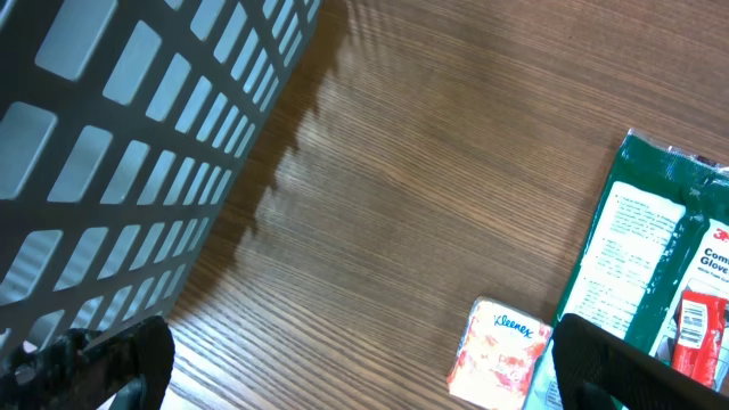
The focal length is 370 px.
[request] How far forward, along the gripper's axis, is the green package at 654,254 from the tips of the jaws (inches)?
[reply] 6.4 inches
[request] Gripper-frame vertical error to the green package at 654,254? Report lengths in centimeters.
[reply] 8.3 centimeters down
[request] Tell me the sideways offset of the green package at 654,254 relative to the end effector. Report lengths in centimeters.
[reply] 21.8 centimeters right
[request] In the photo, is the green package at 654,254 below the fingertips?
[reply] no
